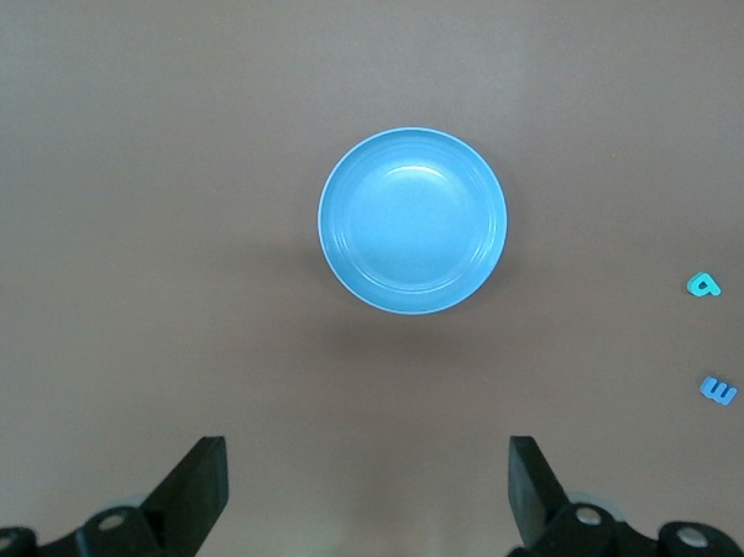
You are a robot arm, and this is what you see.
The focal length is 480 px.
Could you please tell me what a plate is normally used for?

A plate is normally used for serving or holding food.

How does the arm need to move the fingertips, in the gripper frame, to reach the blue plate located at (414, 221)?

right: 2.6 cm; up: 7.9 cm; forward: 36.2 cm

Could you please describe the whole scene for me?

A round blue plate sits on a plain grey-brown surface, with two small letter-shaped pieces over to the right. The dark fingers of a gripper reach in from the bottom left and bottom right.

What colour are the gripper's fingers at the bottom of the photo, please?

The gripper's fingers are black.

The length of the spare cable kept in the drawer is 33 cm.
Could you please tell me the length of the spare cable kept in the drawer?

The spare cable kept in the drawer is 33 cm long.

